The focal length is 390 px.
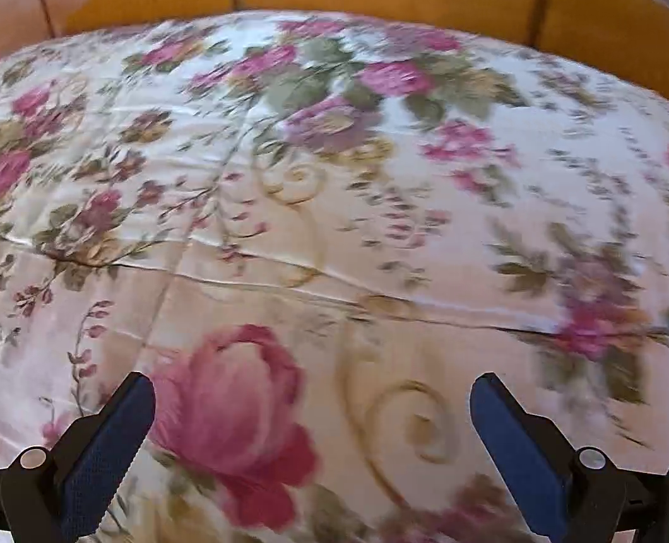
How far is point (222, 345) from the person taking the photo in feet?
0.44

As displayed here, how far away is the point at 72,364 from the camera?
0.12m

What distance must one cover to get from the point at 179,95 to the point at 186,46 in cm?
9.3

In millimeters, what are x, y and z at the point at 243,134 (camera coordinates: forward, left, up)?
(217, 53, 82)

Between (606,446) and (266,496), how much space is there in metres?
0.12

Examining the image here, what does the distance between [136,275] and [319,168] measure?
0.11m

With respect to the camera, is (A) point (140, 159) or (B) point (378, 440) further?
(A) point (140, 159)

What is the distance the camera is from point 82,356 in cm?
12.4

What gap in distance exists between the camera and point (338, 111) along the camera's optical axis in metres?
0.23

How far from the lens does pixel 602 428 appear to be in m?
0.11

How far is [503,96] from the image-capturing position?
246 mm

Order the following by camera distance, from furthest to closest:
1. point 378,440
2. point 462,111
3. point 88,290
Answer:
point 462,111, point 88,290, point 378,440

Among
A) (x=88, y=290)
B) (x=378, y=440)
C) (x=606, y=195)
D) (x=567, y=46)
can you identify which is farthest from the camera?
(x=567, y=46)

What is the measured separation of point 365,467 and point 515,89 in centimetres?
27.8

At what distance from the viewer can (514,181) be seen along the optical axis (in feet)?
0.64

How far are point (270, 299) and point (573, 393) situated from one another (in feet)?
0.40

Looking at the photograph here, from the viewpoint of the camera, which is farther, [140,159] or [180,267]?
[140,159]

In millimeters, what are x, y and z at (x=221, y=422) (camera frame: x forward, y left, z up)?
(115, 36, -49)

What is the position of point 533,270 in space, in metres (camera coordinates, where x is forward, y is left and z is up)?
(0.156, -0.088, 0.000)

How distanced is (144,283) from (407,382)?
0.364 ft

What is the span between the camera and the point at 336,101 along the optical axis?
0.783 ft

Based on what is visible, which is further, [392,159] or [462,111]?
[462,111]

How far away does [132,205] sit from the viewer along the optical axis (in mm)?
179
